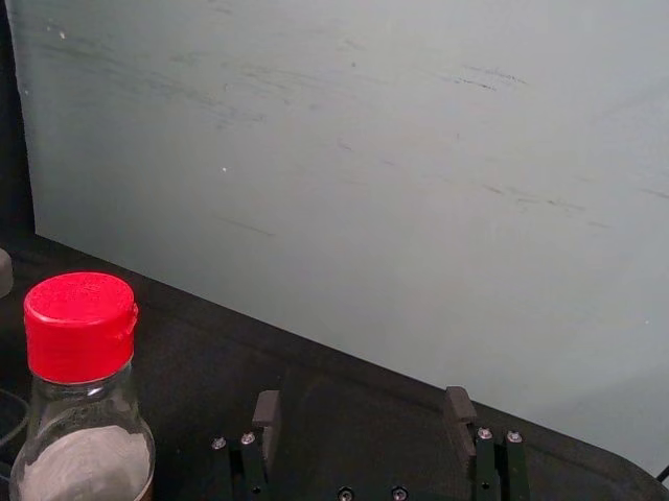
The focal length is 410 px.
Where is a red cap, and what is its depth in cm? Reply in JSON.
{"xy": [79, 313], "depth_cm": 11.8}
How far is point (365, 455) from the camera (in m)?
0.31
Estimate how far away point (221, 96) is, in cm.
65.2
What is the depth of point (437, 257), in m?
0.66
